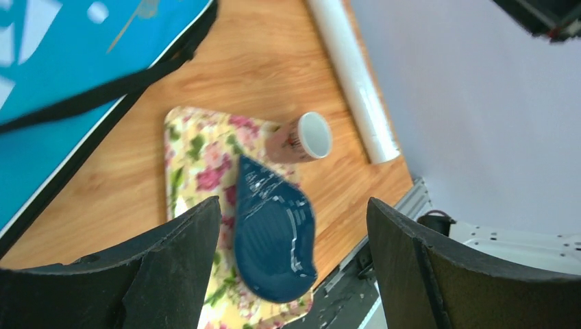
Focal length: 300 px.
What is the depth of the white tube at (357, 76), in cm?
61.0
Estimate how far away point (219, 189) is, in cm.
39.5
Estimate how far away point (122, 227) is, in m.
0.311
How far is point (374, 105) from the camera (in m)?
0.628
